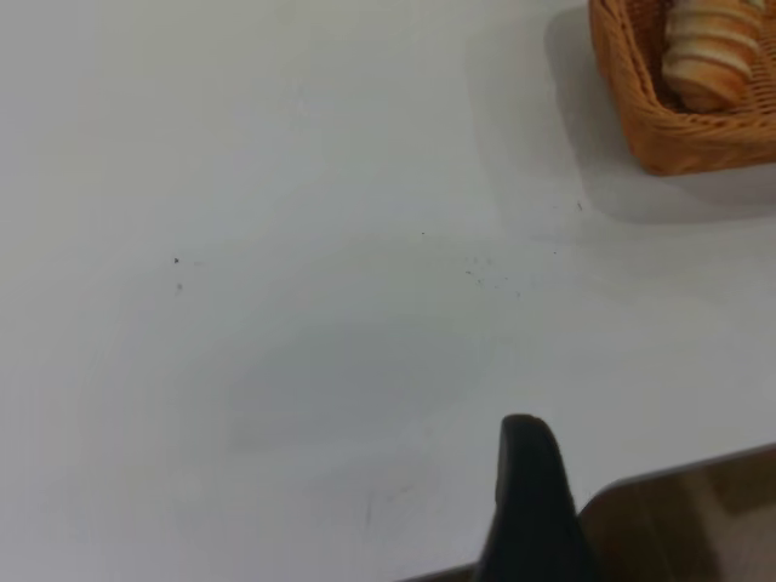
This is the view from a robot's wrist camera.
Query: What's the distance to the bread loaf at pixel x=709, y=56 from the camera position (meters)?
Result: around 0.483 m
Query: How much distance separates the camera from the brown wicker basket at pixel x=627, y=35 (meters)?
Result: around 0.450 m
